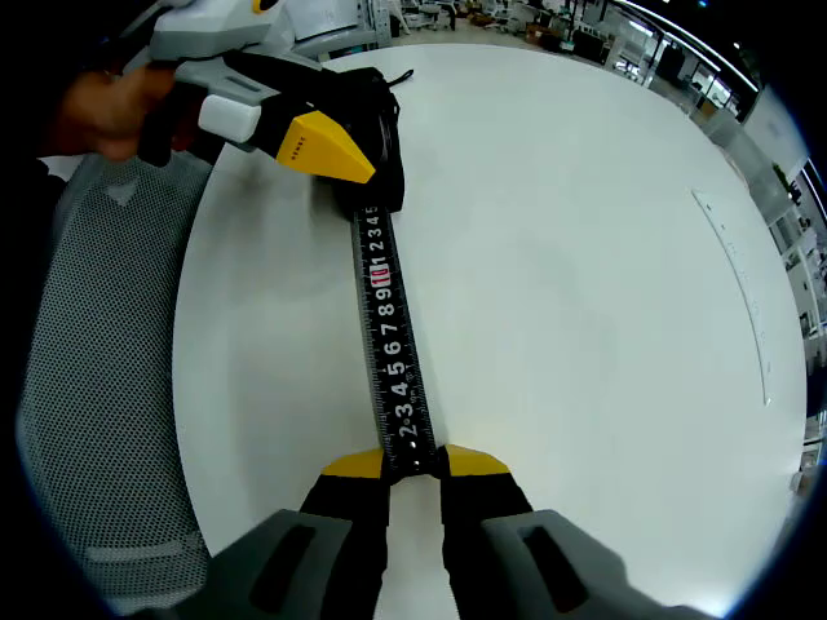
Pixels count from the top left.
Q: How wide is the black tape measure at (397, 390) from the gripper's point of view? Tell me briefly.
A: Somewhere near 2.3cm.
